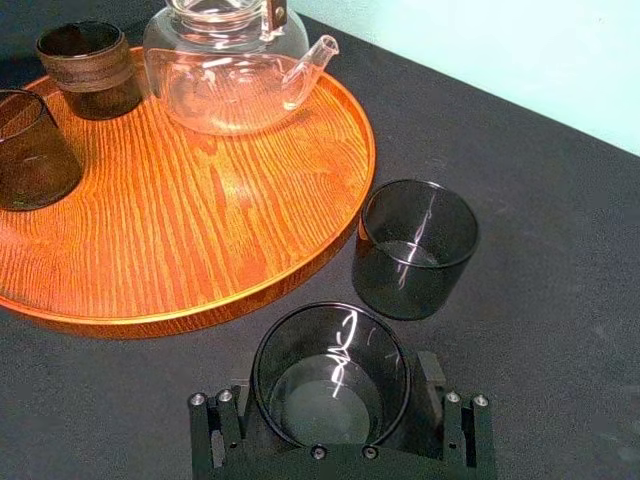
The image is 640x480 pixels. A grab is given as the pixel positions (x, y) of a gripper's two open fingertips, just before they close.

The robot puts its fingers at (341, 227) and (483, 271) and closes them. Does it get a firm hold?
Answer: Yes

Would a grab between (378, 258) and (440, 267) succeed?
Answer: No

